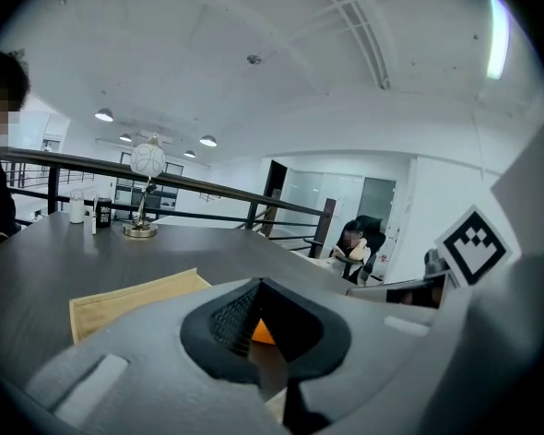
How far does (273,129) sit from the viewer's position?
3.116 meters

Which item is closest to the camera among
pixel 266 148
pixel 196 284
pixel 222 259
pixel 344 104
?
pixel 196 284

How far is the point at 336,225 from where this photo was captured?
4003mm

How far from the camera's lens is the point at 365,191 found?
137.92 inches

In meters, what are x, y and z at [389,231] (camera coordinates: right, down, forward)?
(2.762, 0.359, 2.766)

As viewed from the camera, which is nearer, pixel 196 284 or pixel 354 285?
pixel 196 284

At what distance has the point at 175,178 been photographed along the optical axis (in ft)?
2.180

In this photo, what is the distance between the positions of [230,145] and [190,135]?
167.1cm

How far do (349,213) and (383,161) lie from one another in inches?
64.49

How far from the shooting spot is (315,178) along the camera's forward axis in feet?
14.831

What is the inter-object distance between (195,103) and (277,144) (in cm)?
253.1

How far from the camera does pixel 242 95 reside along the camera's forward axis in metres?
2.625

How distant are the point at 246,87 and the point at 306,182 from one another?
3.405m

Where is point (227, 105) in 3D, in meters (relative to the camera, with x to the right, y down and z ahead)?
(-1.143, -2.954, 2.923)

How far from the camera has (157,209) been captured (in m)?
0.684

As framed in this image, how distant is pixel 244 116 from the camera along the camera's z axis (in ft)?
11.034

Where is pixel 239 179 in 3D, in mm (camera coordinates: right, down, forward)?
(-1118, -1314, 4572)

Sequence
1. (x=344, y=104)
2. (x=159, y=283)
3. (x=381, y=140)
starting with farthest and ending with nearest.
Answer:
(x=344, y=104)
(x=381, y=140)
(x=159, y=283)

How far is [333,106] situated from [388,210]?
2.875 metres

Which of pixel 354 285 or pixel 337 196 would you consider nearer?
pixel 354 285

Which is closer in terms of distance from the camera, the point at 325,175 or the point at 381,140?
the point at 381,140

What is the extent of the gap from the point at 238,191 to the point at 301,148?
87.36 inches

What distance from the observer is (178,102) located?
102.48 inches
